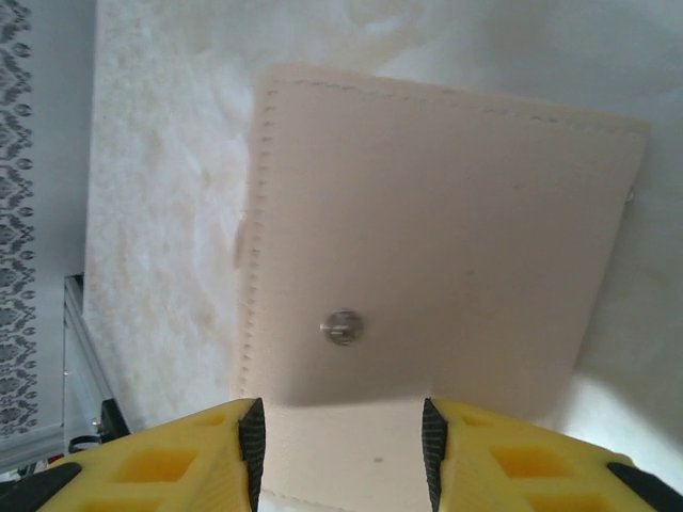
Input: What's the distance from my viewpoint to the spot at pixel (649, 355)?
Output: About 9.2 centimeters
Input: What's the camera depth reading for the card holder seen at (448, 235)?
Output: About 8.7 centimeters
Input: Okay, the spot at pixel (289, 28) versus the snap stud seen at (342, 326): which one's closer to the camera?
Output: The snap stud seen at (342, 326)
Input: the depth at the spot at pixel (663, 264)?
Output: About 8.8 centimeters
